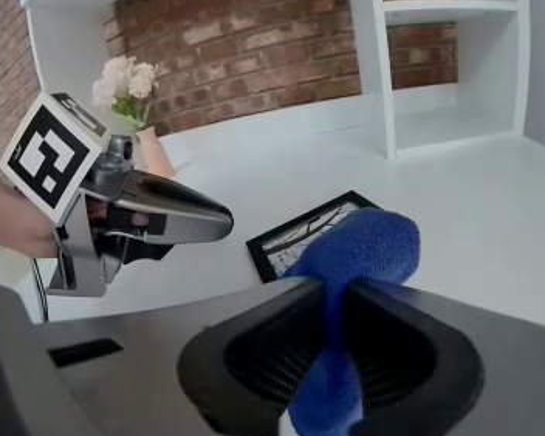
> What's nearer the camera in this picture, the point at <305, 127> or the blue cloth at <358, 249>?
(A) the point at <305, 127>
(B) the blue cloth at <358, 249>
B
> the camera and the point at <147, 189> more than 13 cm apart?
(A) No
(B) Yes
B
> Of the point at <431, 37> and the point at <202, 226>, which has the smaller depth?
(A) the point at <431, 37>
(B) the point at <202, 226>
B
